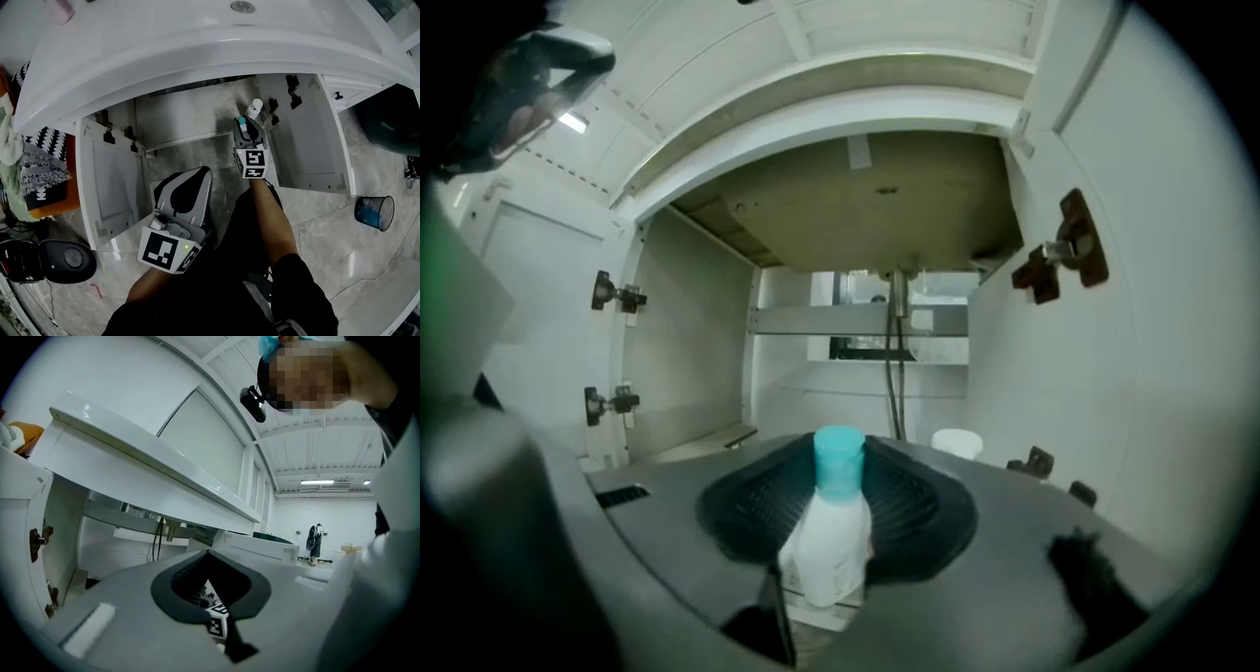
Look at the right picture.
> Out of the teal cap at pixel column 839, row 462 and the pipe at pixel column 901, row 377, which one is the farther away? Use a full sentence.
Of the teal cap at pixel column 839, row 462 and the pipe at pixel column 901, row 377, the more remote from the camera is the pipe.
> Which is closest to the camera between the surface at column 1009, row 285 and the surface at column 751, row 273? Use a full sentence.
Of the surface at column 751, row 273 and the surface at column 1009, row 285, the one nearer the lens is the surface at column 1009, row 285.
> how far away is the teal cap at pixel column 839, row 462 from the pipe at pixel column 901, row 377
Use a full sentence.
The Euclidean distance from the pipe at pixel column 901, row 377 to the teal cap at pixel column 839, row 462 measures 15.4in.
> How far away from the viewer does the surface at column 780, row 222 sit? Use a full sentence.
The range from the camera to the surface at column 780, row 222 is 10.8in.
